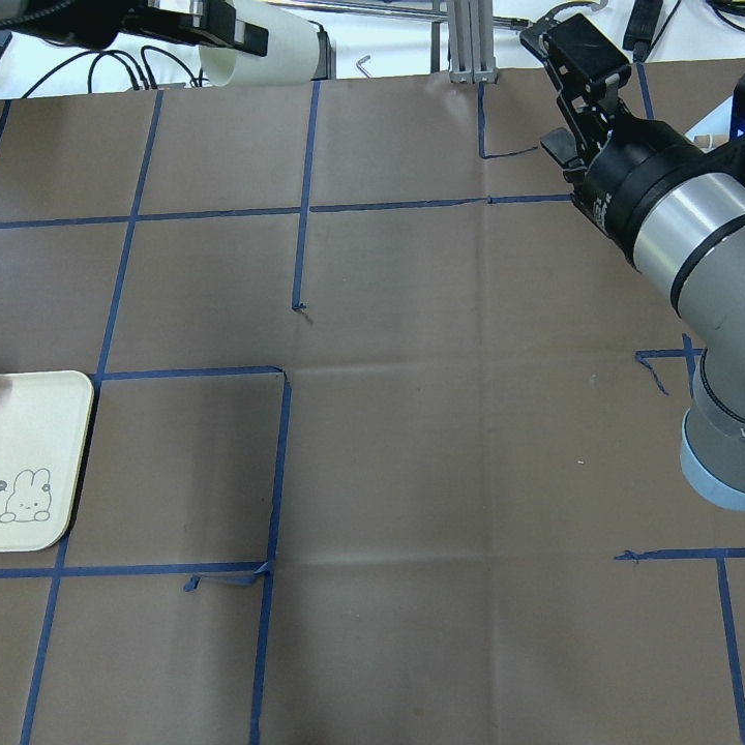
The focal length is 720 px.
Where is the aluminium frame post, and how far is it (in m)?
(471, 23), 0.974 m
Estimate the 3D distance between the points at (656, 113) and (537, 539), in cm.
63.1
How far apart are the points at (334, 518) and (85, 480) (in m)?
0.304
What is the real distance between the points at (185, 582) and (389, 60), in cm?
87.5
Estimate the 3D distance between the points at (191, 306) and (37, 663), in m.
0.442
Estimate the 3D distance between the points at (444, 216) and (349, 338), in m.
0.217
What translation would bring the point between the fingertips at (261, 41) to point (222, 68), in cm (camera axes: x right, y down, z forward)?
-4.5, 0.6, 3.9
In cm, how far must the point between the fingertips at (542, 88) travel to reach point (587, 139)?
9.2
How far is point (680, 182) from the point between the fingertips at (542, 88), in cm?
17.3
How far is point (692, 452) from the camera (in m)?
0.467
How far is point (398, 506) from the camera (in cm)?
81.5
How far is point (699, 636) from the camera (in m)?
0.742
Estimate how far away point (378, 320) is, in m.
0.921
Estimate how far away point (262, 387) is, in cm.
89.0
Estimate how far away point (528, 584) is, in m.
0.773
